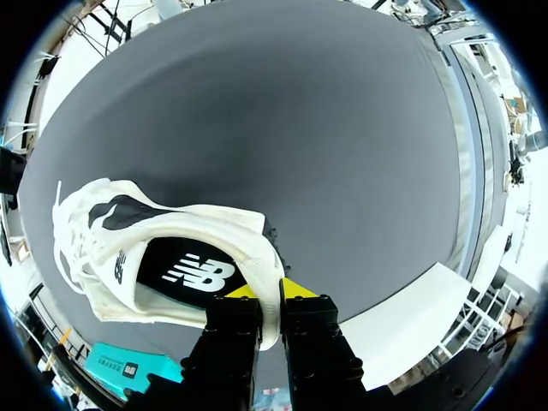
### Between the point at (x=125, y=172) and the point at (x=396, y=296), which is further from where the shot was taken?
The point at (x=396, y=296)

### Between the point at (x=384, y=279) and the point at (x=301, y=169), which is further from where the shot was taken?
The point at (x=384, y=279)

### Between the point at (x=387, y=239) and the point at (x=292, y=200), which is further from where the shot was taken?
The point at (x=387, y=239)

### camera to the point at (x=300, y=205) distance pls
About 23.9 cm

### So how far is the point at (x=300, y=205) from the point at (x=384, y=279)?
About 24.8 cm

